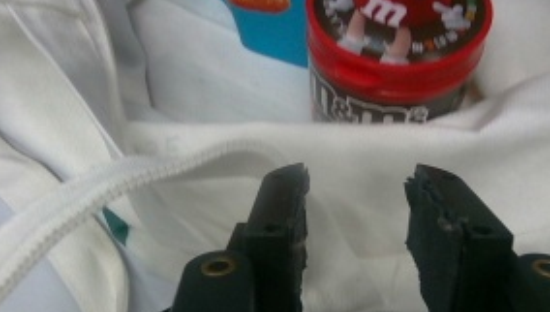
Operator: Please tell me the depth of pixel 51,187 as seen from the camera. Answer in cm. Roughly is fine. Leave out the unit.
Robot: 21
Operator: Need the closer of the candy jar located at 401,30 and pixel 440,190 to the camera.
Robot: pixel 440,190
Operator: what's the real distance the candy jar located at 401,30 to pixel 423,185
Answer in cm. Roughly is fine. Leave out the unit.
Robot: 7
Operator: Let me know the depth of pixel 423,185. Answer in cm. Roughly is fine. Leave out the unit.
Robot: 9
Operator: Measure pixel 51,187 to pixel 500,192, straight line. Answer in cm. Roughly is fine. Leave out the unit.
Robot: 19
Operator: Is pixel 208,121 nearer to the camera than pixel 359,173, or the other way round?
Robot: pixel 359,173
